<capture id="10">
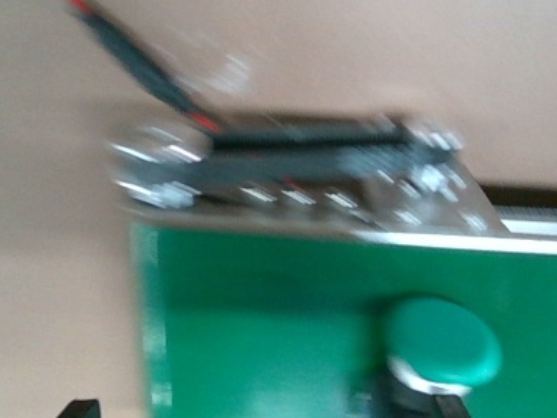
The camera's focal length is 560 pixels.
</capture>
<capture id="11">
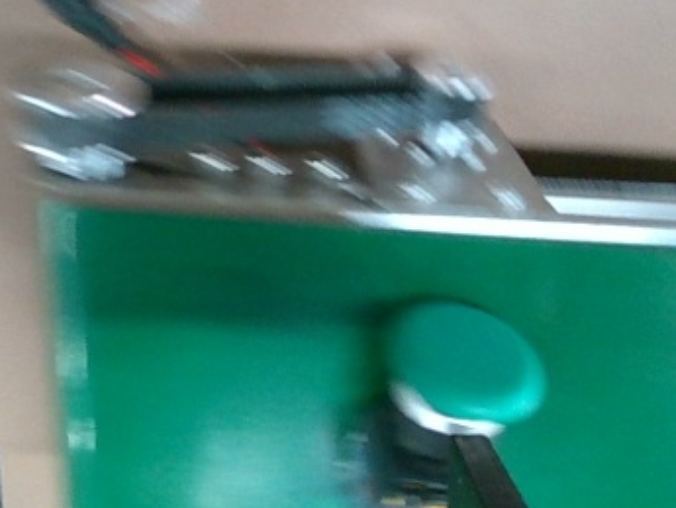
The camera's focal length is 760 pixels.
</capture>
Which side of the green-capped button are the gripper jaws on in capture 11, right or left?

left

